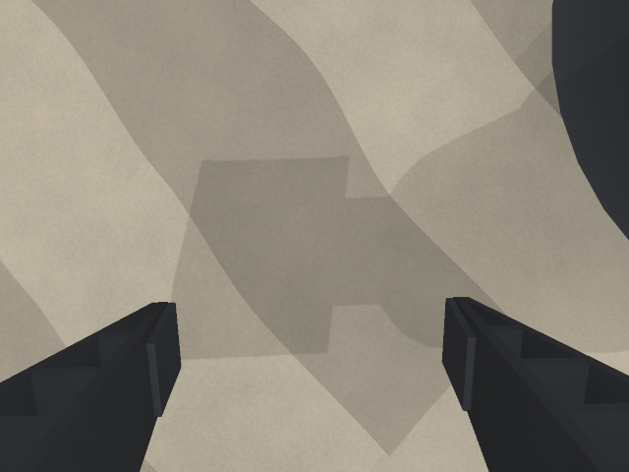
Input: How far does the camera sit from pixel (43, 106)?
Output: approx. 149 millimetres
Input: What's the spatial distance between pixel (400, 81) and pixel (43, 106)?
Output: approx. 91 millimetres
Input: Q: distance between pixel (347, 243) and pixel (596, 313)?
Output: approx. 69 millimetres
